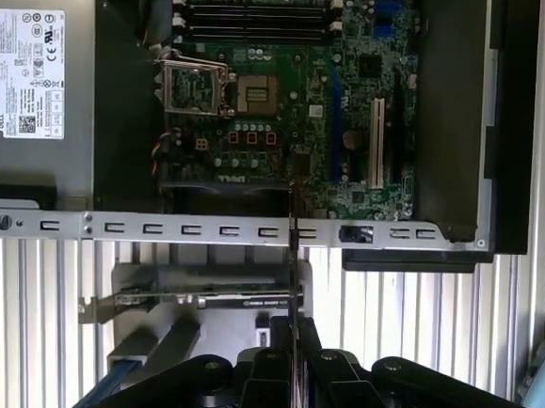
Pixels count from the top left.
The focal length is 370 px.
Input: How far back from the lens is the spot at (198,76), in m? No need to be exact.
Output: 0.37
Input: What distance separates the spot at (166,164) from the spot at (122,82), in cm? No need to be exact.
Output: 11
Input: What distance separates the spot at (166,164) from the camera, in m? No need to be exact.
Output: 0.37
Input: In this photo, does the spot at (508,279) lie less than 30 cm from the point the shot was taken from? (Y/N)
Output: N
